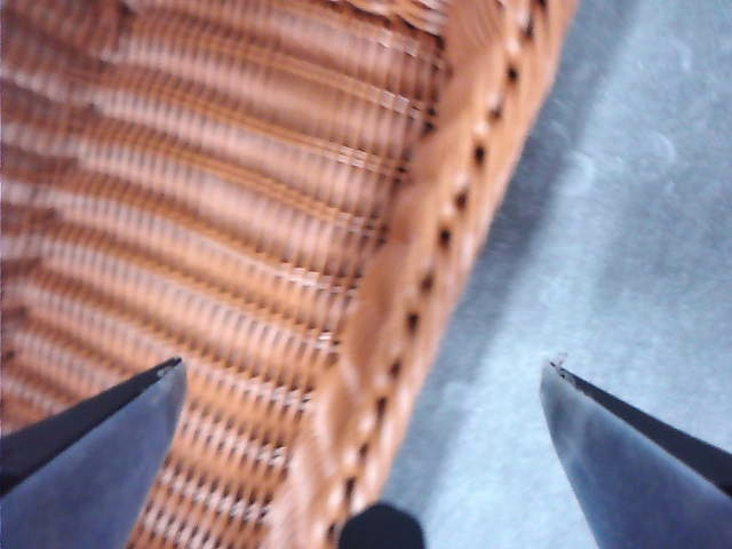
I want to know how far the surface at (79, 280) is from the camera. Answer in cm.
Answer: 21.3 centimetres
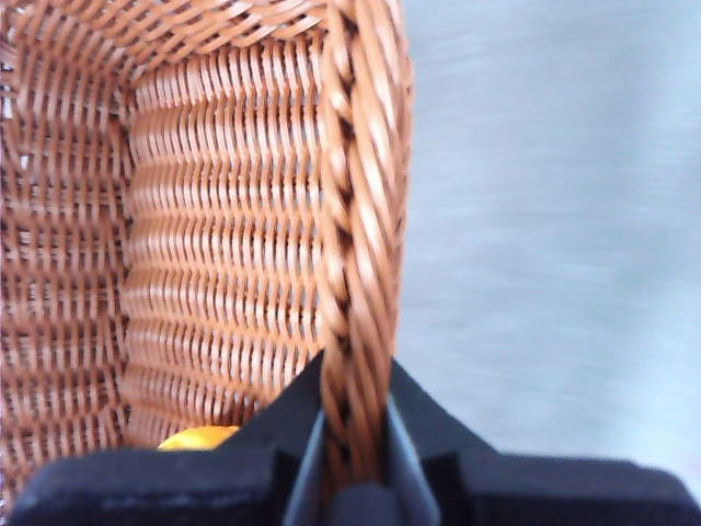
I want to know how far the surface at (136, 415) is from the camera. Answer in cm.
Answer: 22.3 centimetres
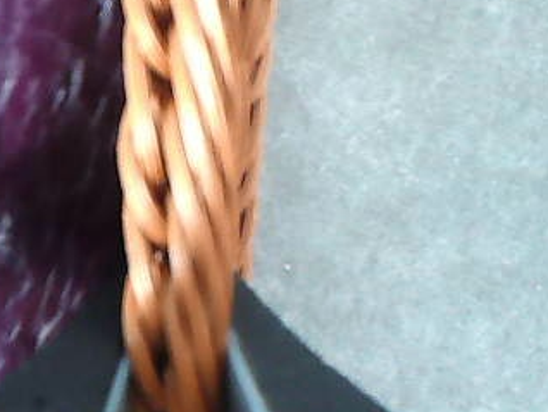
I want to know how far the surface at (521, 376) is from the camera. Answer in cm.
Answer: 23.6 centimetres
